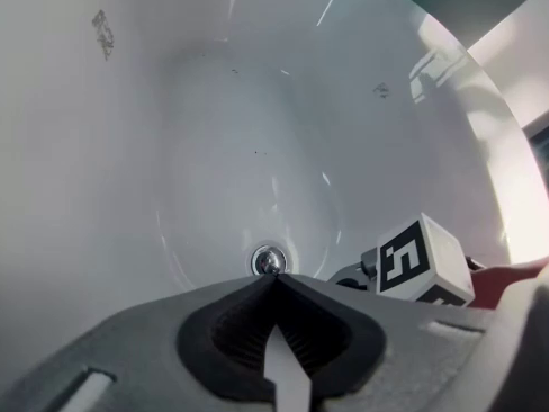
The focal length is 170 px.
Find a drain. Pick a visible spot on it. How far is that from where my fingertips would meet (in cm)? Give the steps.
Where the fingertips would meet: at (286, 272), depth ≈ 11.0 cm
Drain: at (268, 261), depth ≈ 29.9 cm
Ahead = object depth − fingertip depth = 29.9 − 11.0 = 18.9 cm
Right of the fingertips ≈ -2.1 cm
Down from the fingertips ≈ 7.0 cm
Straight-line distance = √(ahead² + right² + down²) = √(18.9² + (-2.1)² + 7.0²) = 20.3 cm
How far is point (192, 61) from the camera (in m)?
0.399
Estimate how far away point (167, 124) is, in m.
0.310
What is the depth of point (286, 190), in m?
0.365
